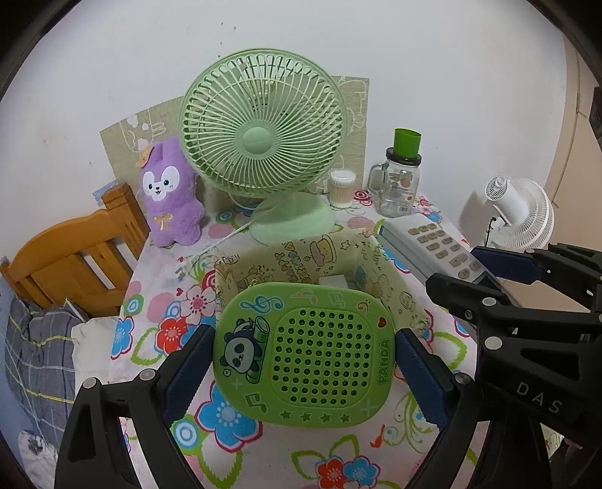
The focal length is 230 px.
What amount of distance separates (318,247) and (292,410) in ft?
0.714

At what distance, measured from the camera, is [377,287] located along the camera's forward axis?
0.282m

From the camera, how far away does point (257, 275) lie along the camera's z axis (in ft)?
0.963

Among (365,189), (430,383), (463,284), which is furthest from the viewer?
(365,189)

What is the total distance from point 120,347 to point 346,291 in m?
0.393

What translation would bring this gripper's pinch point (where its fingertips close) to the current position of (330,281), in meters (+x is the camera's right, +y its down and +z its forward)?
(0.038, -0.009, 0.187)

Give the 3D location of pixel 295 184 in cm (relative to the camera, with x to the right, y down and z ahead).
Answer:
(-1.2, -11.4, 32.4)

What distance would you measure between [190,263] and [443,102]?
0.720 meters

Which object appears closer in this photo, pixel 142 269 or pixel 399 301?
pixel 399 301

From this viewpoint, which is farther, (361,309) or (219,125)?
(219,125)

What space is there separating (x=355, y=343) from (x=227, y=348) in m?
0.064

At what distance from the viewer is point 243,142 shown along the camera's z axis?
9.37 inches

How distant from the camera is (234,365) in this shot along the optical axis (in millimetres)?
102

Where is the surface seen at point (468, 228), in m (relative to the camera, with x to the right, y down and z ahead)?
(0.693, -0.146, 0.789)

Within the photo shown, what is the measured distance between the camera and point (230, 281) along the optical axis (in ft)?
0.906

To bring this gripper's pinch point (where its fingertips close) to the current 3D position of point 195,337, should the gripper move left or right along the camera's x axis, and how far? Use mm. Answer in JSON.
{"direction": "left", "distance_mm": 51}

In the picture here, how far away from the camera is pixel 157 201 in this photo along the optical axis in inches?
14.83

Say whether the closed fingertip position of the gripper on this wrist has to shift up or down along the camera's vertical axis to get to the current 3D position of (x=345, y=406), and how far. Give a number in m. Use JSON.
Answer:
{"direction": "down", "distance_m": 0.035}

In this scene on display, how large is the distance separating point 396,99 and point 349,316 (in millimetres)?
541

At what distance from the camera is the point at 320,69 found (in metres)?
0.193

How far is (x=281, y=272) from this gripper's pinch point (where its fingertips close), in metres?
0.173

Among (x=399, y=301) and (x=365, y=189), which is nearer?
(x=399, y=301)

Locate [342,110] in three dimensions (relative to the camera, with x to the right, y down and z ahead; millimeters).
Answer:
(48, -187, 237)

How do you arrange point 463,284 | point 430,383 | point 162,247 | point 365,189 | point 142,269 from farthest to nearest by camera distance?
1. point 365,189
2. point 162,247
3. point 142,269
4. point 463,284
5. point 430,383

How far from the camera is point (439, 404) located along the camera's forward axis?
6.1cm

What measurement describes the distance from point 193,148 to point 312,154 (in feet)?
0.522

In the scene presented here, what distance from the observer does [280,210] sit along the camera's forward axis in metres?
0.439
